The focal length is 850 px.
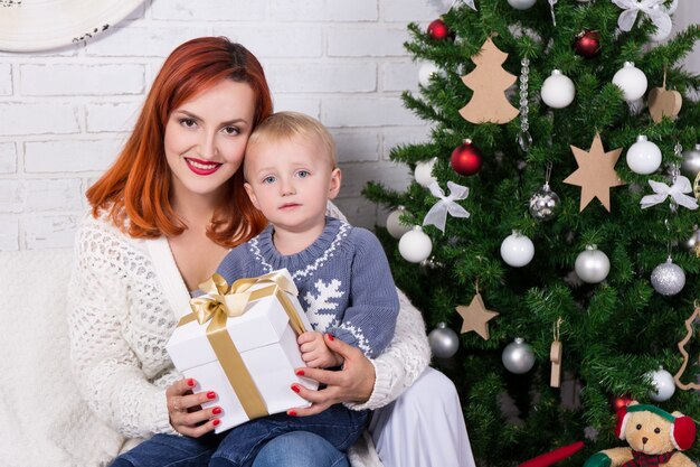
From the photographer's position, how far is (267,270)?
5.28 ft

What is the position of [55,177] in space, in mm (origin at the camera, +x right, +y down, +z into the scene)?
(-789, -150, 2281)

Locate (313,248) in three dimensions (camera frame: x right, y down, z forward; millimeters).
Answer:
(-68, 27, 1595)

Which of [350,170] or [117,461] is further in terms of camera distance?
[350,170]

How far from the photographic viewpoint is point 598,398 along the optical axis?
1.89 metres

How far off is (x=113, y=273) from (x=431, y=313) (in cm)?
78

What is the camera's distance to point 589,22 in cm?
178

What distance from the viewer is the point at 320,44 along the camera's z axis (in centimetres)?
241

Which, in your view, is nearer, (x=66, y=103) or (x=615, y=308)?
(x=615, y=308)

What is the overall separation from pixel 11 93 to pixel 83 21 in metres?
0.26

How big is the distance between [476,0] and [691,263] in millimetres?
755

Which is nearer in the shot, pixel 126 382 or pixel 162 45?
pixel 126 382

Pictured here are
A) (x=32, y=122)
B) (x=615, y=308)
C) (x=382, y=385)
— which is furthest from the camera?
(x=32, y=122)

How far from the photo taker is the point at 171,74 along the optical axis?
1.75m

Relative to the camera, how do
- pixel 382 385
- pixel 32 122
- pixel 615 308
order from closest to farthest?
pixel 382 385
pixel 615 308
pixel 32 122

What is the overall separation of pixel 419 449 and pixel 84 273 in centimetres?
78

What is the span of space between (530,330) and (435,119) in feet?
1.80

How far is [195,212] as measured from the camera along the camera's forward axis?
1.90 meters

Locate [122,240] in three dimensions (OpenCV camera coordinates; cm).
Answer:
(-48, 1, 179)

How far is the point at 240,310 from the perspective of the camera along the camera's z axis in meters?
1.35

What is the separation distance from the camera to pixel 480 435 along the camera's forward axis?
6.64 feet

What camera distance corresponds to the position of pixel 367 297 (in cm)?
156

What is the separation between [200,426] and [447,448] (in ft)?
1.48
